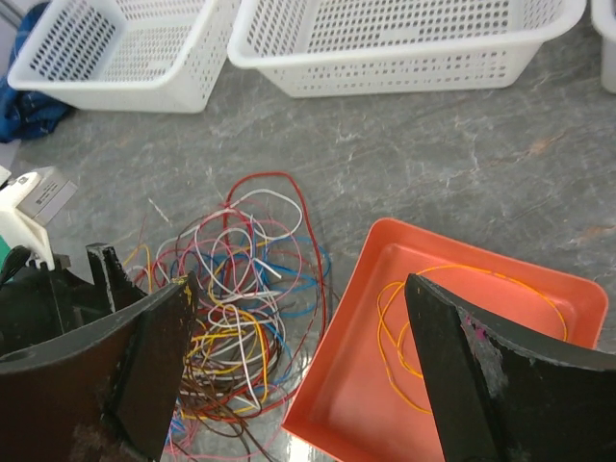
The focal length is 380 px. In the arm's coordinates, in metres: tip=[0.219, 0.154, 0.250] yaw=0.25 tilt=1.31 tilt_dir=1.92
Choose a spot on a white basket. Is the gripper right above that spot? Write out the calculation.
White basket: at (465, 50)
Spot straight below the gripper: (390, 350)
Gap right in the picture ≈ 0.105 m
Gap up in the picture ≈ 0.242 m
Picture right, in the arm's axes = (cos(yaw), sin(yaw)) = (cos(0.25), sin(0.25)) = (0.969, 0.247)
Picture up, in the arm's axes = (-sin(yaw), cos(yaw)) = (-0.247, 0.969)
Move = gap right × picture right + gap up × picture up = 0.105 × (0.969, 0.247) + 0.242 × (-0.247, 0.969) = (0.042, 0.260) m
Target = tip + move = (0.219, 0.154) + (0.042, 0.260) = (0.261, 0.414) m
Distance to move = √(0.042² + 0.260²) = 0.263 m
Lined up (within 0.02 m)? 0.263 ≥ 0.02, so no
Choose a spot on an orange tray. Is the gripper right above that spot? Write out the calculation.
Orange tray: at (347, 411)
Spot straight below the gripper: (390, 350)
Gap right in the picture ≈ -0.043 m
Gap up in the picture ≈ -0.052 m
Picture right, in the arm's axes = (cos(yaw), sin(yaw)) = (cos(0.25), sin(0.25)) = (0.969, 0.247)
Picture up, in the arm's axes = (-sin(yaw), cos(yaw)) = (-0.247, 0.969)
Move = gap right × picture right + gap up × picture up = -0.043 × (0.969, 0.247) + (-0.052) × (-0.247, 0.969) = (-0.029, -0.061) m
Target = tip + move = (0.219, 0.154) + (-0.029, -0.061) = (0.190, 0.093) m
Distance to move = √((-0.029)² + (-0.061)²) = 0.068 m
Lined up (within 0.02 m)? 0.068 ≥ 0.02, so no
